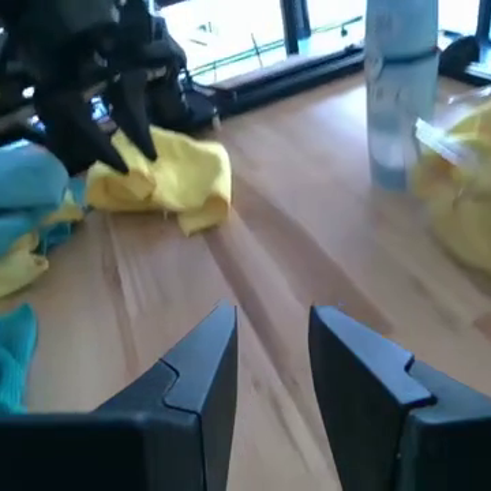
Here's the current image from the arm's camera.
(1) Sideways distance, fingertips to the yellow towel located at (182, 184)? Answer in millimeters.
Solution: left: 76
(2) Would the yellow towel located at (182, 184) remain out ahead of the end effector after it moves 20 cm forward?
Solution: Yes.
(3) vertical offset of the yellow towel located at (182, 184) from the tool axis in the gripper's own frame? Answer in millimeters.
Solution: down: 56
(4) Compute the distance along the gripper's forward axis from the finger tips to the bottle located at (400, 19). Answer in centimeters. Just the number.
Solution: 27.9
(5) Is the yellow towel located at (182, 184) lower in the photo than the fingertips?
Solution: No.
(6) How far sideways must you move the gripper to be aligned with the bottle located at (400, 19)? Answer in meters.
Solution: right: 0.112
